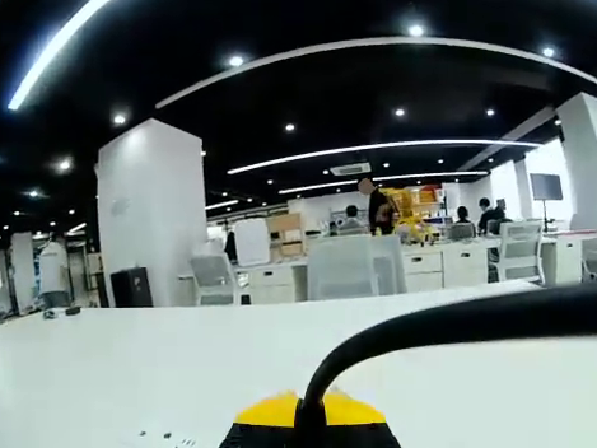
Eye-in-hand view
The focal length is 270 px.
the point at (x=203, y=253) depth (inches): 94.8
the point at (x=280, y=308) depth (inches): 28.7
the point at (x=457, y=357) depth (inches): 11.6
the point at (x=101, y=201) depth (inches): 102.9
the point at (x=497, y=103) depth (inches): 118.6
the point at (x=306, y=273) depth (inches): 91.4
